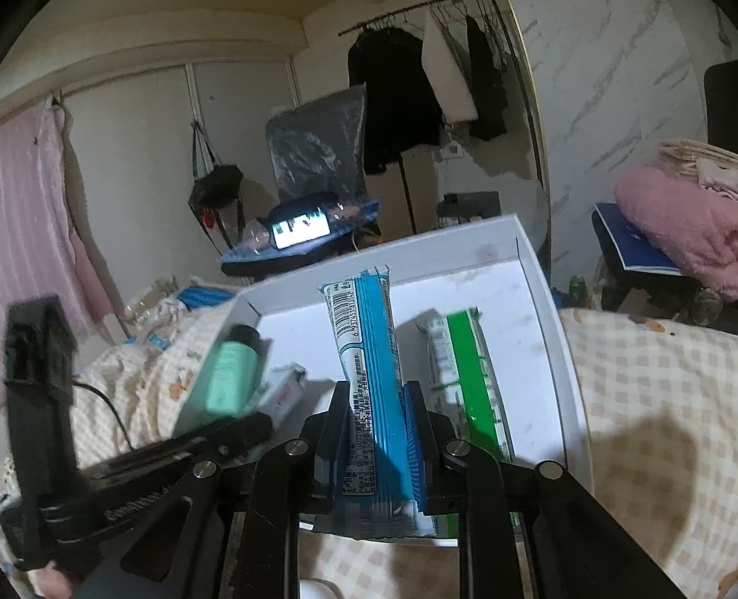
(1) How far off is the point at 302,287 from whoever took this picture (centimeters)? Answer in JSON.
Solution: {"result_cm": 26.8}
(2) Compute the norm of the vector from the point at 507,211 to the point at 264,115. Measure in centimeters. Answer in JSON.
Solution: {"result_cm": 158.1}
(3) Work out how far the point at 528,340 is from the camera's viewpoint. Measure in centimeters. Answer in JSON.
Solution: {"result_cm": 15.9}
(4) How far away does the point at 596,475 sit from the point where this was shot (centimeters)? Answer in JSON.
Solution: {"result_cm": 8.6}
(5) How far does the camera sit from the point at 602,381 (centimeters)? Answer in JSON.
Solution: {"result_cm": 12.0}
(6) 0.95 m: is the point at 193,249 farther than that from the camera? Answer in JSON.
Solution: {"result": true}
